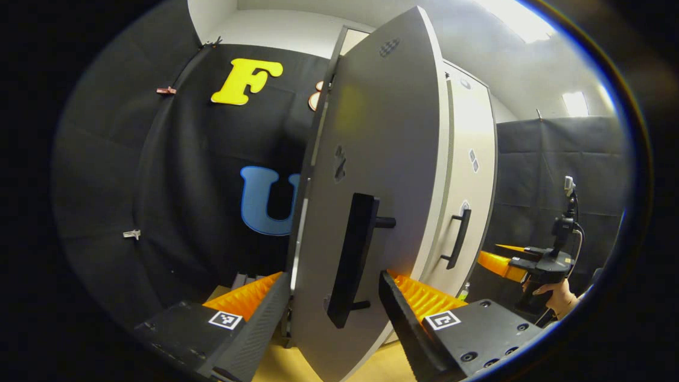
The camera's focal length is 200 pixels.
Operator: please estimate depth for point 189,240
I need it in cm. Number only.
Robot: 69.7
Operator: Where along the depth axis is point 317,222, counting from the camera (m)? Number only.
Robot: 0.315
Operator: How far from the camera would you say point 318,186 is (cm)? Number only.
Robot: 33.1
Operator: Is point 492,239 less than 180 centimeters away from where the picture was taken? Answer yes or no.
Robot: yes
